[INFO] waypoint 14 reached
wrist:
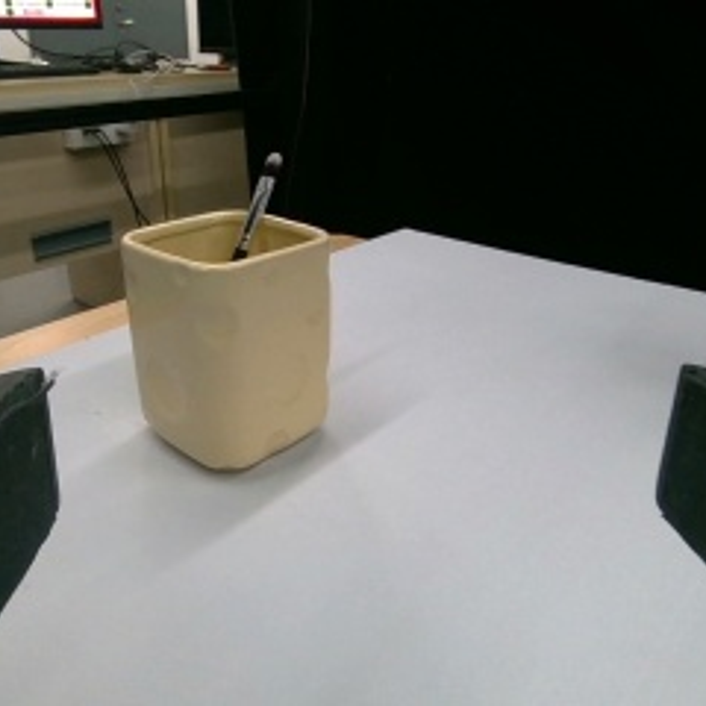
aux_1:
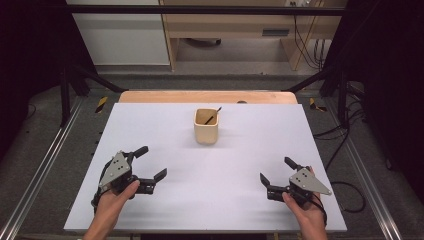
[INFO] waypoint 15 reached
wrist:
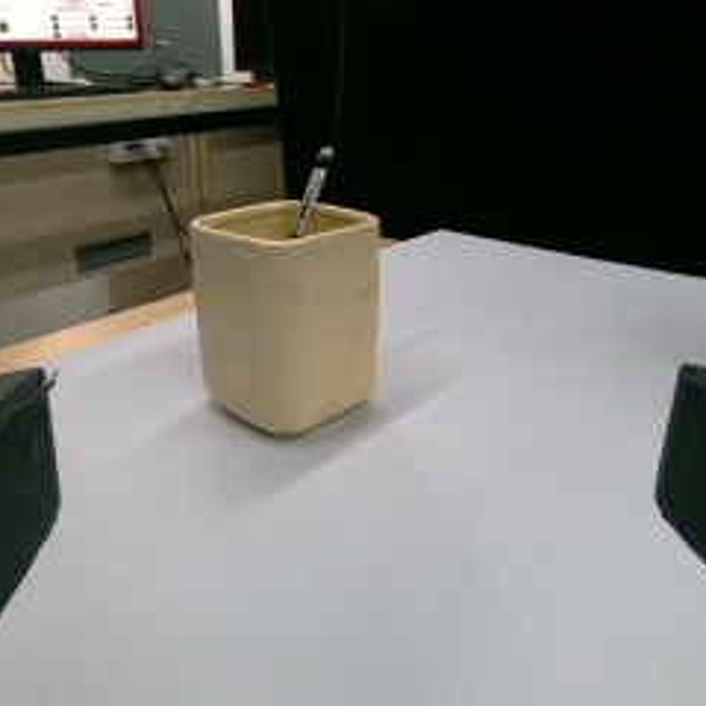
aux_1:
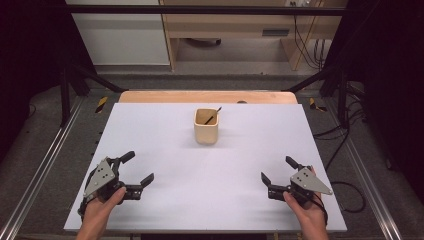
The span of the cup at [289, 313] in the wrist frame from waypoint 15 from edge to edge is 9.7 centimetres.
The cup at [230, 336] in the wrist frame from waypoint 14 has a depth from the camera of 27.7 centimetres.
